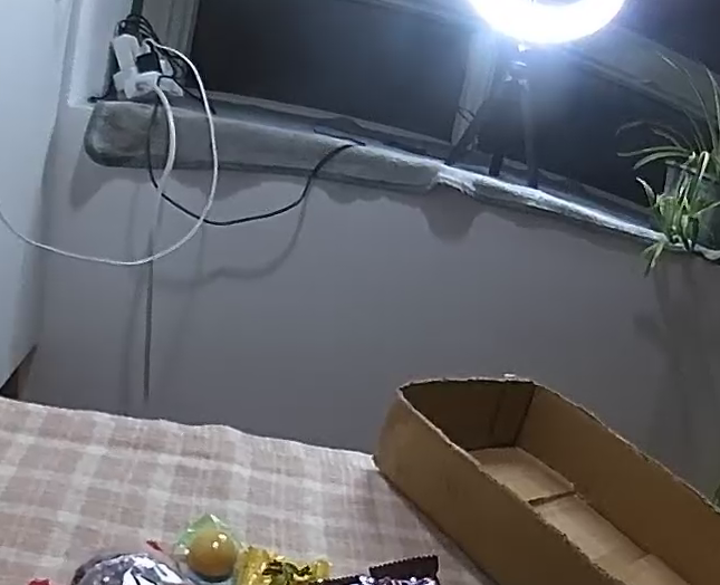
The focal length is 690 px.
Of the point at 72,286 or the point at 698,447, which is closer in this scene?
the point at 72,286

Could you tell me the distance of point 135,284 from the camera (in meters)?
0.814

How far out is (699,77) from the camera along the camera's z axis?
1.585 m

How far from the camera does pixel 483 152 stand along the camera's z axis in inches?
35.03

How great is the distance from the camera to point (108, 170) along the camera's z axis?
2.533 feet

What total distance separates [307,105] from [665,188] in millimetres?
848

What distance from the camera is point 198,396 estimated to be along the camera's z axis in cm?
86.1

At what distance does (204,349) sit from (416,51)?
987 mm

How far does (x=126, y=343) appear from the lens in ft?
2.726

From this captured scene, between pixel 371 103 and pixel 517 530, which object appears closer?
pixel 517 530

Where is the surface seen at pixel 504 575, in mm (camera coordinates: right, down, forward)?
(87, 156, 364)

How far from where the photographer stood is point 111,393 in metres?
0.846

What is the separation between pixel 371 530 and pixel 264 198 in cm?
49.8

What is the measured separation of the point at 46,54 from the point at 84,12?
0.360 feet

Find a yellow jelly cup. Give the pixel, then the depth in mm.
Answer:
(213, 548), 323 mm

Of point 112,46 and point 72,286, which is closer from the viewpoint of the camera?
point 72,286

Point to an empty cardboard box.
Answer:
(565, 507)

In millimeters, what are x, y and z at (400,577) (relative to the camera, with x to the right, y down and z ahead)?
(24, 148, 341)

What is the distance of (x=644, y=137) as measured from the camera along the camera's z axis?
159.1 centimetres
